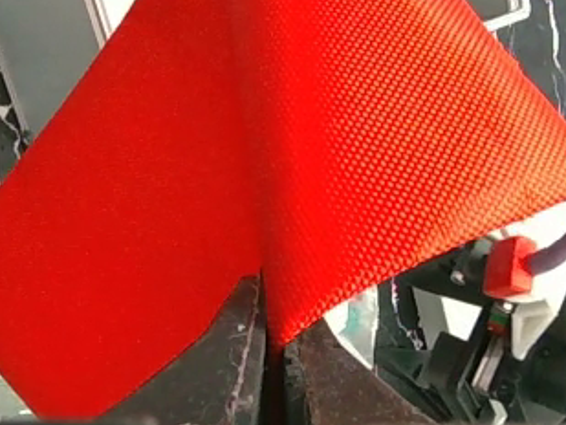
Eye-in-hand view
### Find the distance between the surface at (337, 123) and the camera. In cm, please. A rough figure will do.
About 13 centimetres.

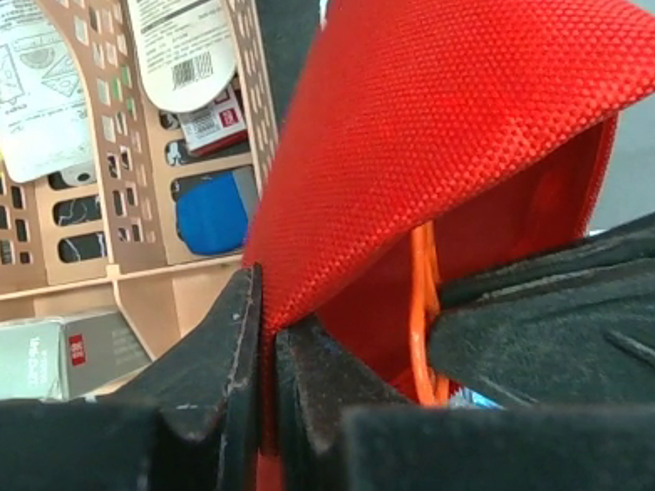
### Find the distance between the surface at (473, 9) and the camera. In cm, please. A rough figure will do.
About 10 centimetres.

